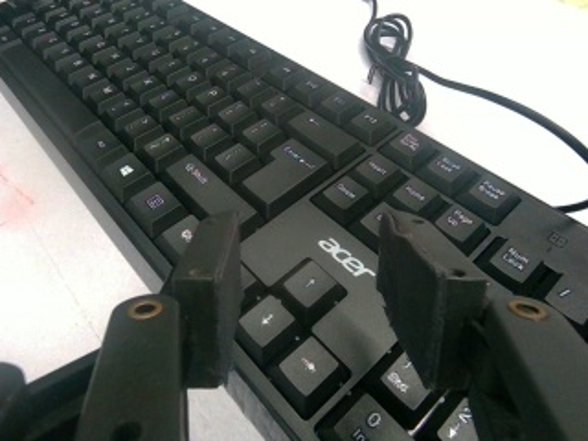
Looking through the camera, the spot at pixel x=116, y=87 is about 0.21m away.
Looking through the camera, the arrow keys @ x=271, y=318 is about 0.13m away.
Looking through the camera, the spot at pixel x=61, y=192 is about 0.18m away.
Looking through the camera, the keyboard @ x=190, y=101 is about 0.20m away.
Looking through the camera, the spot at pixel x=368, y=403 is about 0.11m away.
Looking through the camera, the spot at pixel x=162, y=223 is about 0.15m away.
